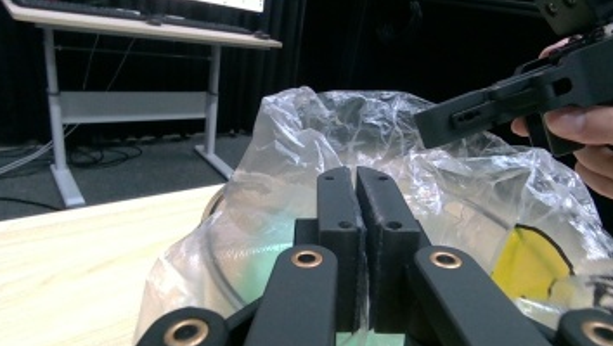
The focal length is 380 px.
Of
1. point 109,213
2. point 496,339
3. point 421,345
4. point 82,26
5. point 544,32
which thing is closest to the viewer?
point 496,339

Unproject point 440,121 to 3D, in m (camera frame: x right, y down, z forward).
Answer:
(0.077, -0.029, 0.213)

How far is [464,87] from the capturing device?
1.434 meters

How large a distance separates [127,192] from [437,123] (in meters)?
1.853

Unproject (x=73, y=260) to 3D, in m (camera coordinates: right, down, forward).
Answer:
(-0.215, 0.081, 0.353)

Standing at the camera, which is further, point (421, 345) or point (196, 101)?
point (196, 101)

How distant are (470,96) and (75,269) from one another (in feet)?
1.160

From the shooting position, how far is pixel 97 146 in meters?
2.222

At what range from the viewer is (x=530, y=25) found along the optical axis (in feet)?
3.996

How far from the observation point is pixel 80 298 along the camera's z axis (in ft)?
1.030

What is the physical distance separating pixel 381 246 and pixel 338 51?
1692mm

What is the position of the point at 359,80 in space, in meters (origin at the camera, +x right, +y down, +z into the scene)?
(0.243, -0.424, 1.714)

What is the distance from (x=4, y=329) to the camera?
0.910 feet

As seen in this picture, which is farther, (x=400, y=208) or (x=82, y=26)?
(x=82, y=26)

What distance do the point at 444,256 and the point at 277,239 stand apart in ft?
0.229

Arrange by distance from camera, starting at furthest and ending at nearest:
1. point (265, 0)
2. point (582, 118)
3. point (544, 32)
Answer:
point (265, 0) → point (544, 32) → point (582, 118)

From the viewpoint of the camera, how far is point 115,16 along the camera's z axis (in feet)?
5.385

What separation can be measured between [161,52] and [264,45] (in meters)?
0.638

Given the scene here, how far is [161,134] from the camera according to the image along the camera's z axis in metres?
2.499

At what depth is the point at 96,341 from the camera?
279 millimetres

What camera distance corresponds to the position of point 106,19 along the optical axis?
1528 mm

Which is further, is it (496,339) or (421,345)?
(421,345)

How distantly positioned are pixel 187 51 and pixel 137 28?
65.6 centimetres
